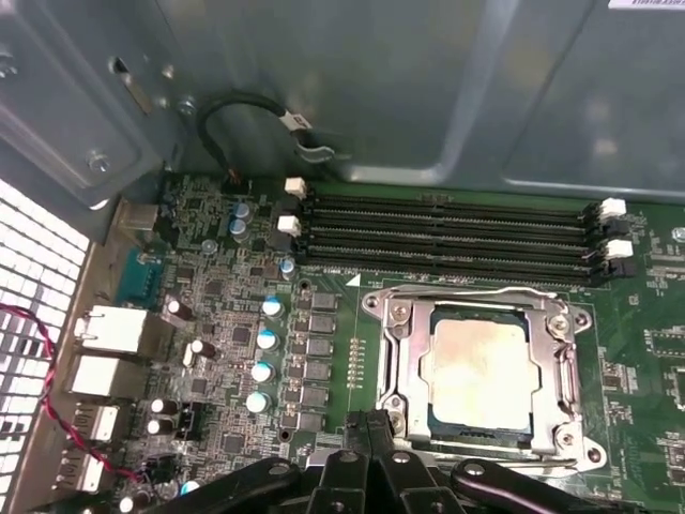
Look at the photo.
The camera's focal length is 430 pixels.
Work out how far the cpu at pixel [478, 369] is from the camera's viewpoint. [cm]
roughly 17.6 cm
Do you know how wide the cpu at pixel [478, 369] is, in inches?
roughly 1.9 in
